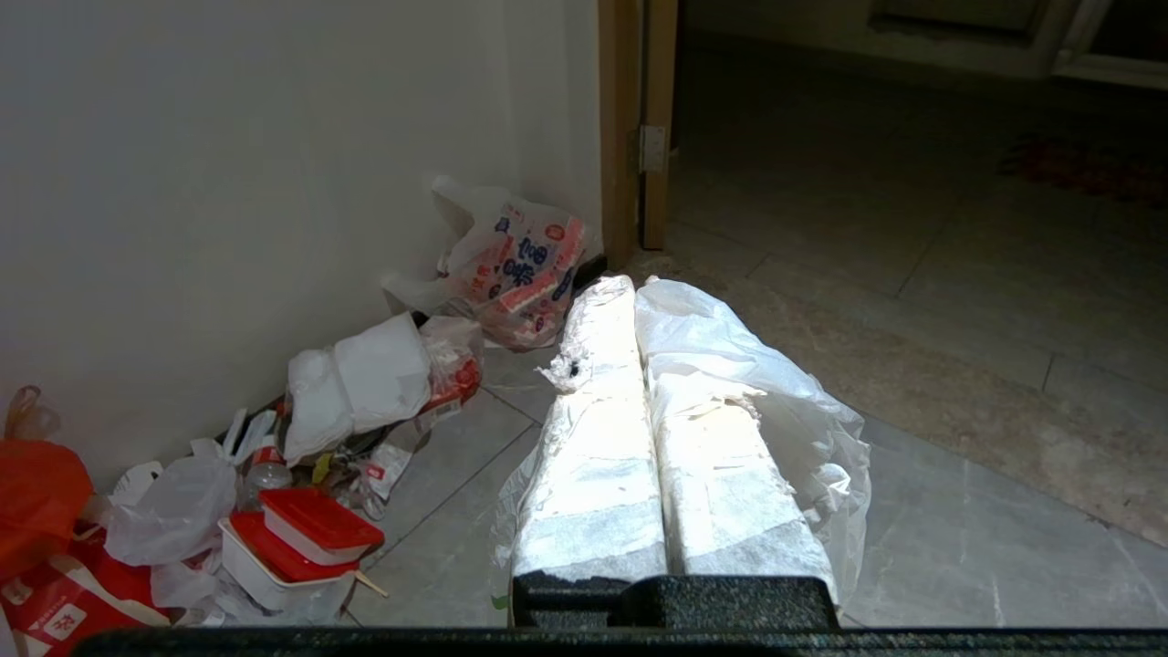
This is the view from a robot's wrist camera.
[request] I'm curious how wide the whitish plastic bag at 164,530 is. Roughly is fine. Reply in plain English.
[reply] The width of the whitish plastic bag at 164,530 is 0.18 meters.
